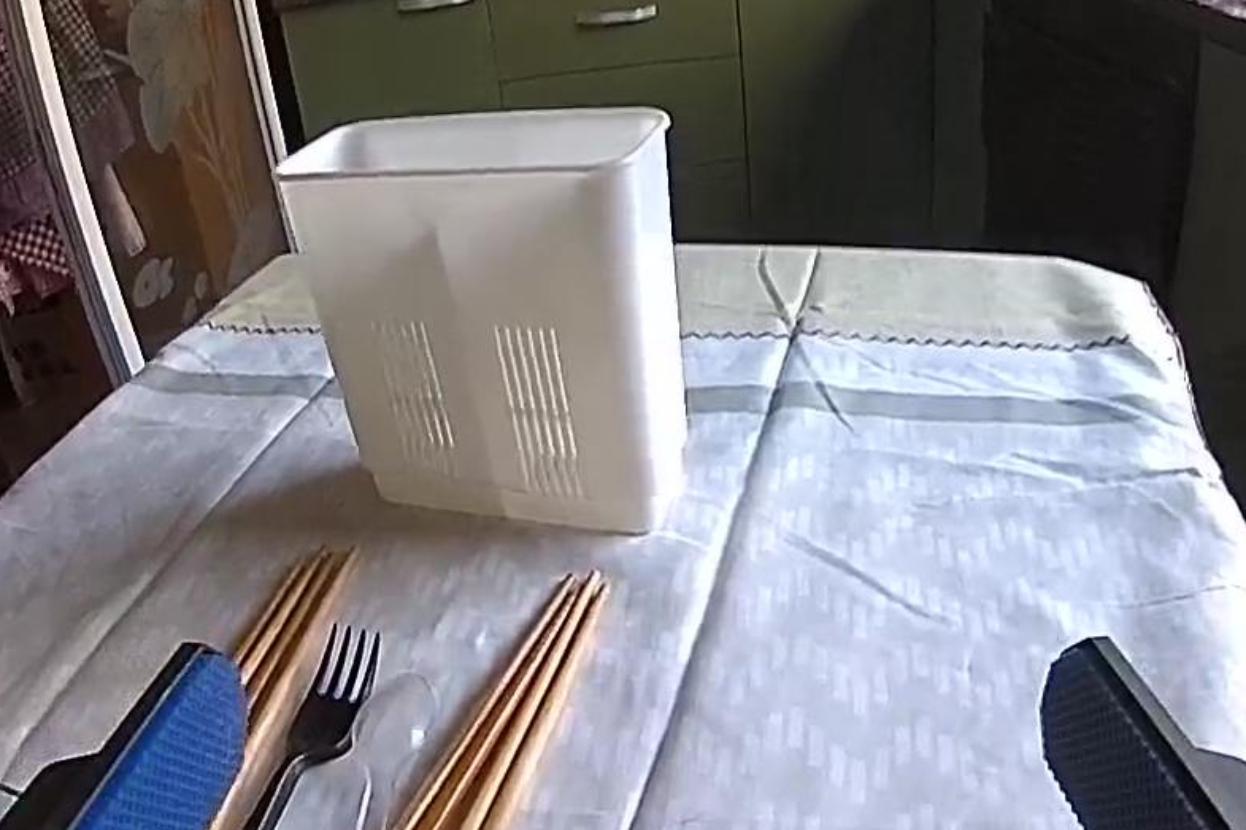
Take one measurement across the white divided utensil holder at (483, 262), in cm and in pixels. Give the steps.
True size ~ 16.4 cm
Edges: (470, 115), (493, 513)
Size in pixels = sqrt((493 - 470)**2 + (513 - 115)**2) = 399 px
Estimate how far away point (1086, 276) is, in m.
0.545
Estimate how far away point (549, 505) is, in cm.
40.0
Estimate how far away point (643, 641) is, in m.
0.346
